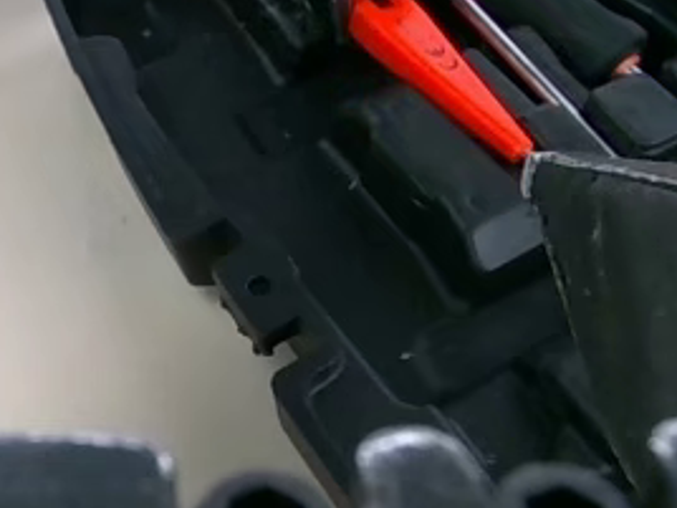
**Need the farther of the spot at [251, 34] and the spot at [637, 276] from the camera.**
spot at [251, 34]

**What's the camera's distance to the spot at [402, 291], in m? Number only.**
0.232

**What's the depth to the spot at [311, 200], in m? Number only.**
0.243

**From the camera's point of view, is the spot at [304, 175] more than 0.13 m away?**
yes

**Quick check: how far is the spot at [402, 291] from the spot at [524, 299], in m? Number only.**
0.026

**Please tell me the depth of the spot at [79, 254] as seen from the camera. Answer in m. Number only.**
0.239

